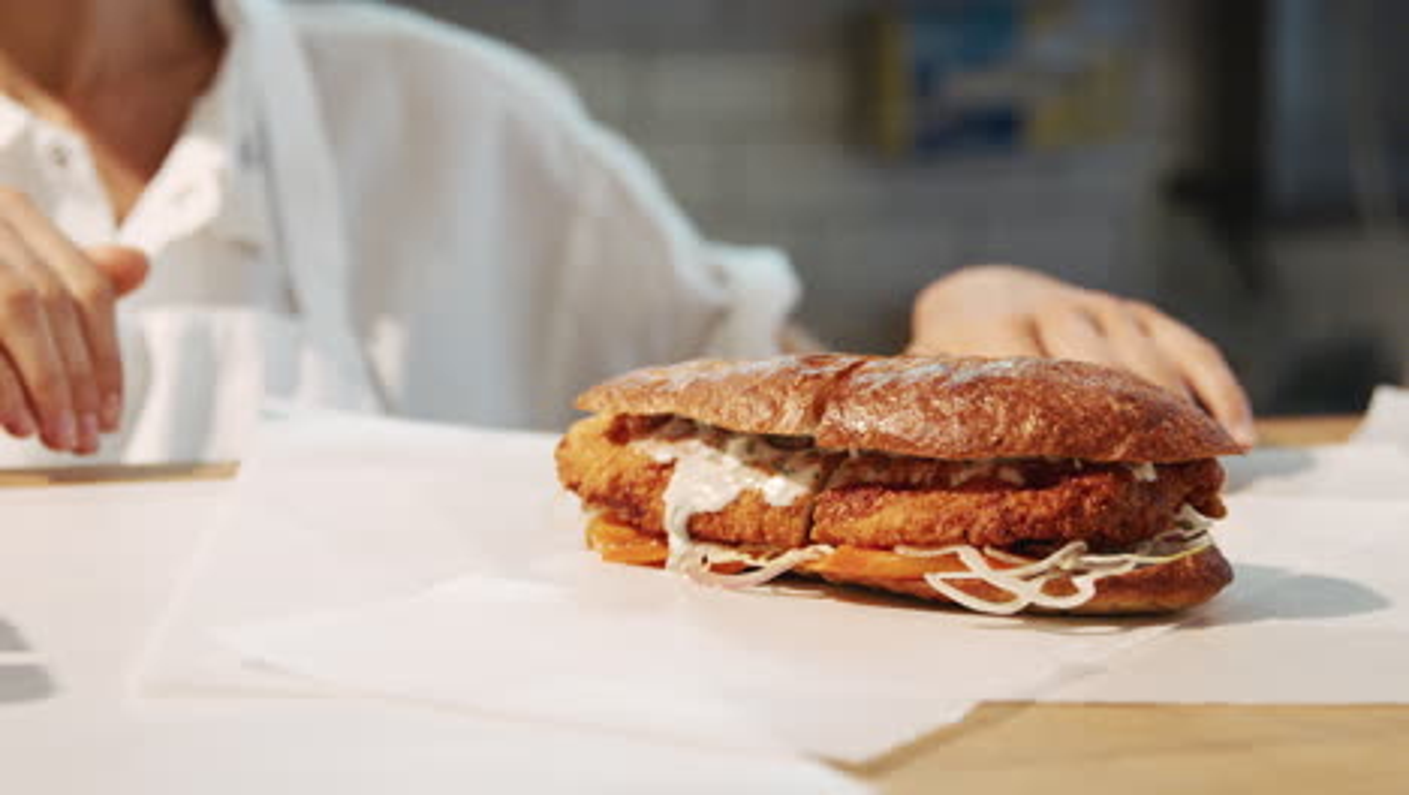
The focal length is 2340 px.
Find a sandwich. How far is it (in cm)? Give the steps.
Position in the image: (907, 477)
Edges: (558, 453), (1220, 501)
Size in the image = sqrt((1220 - 558)^2 + (501 - 453)^2) = 664 px
Actual size: about 20.1 cm
Distance = focal length * actual size / size in the image = 2340 * 20.1 / 664 = 70.8 cm
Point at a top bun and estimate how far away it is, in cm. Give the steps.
Position in the image: (928, 405)
Edges: (585, 392), (1235, 447)
Size in the image = sqrt((1235 - 585)^2 + (447 - 392)^2) = 652 px
Actual size: about 19.6 cm
Distance = focal length * actual size / size in the image = 2340 * 19.6 / 652 = 70.3 cm
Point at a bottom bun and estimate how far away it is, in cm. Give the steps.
Position in the image: (907, 573)
Edges: (588, 543), (1226, 585)
Size in the image = sqrt((1226 - 588)^2 + (585 - 543)^2) = 639 px
Actual size: about 18.8 cm
Distance = focal length * actual size / size in the image = 2340 * 18.8 / 639 = 68.8 cm
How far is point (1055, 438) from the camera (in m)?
0.688
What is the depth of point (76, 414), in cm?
93.6
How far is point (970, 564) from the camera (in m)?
0.686
